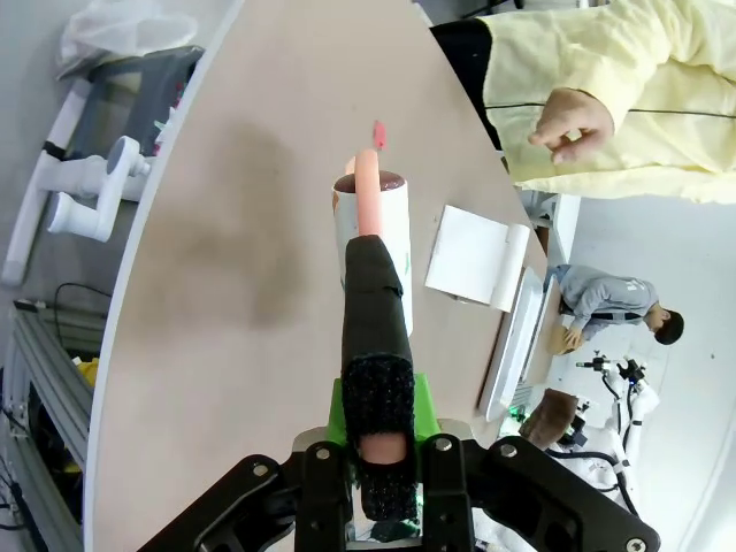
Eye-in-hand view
Pixel (528,262) nearer to the lens than pixel (216,308)?
No
Camera-wise, pixel (697,238) or pixel (455,363), which is closer?
Pixel (455,363)
Estimate depth: pixel (625,73). Use centimeters.
41.6 cm
How long would a straight line from pixel (697,238) to pixel (528,262) be? Use centimeters.
375.5 cm
What's the camera's distance to pixel (184,301)? Use centimeters.
22.6 cm
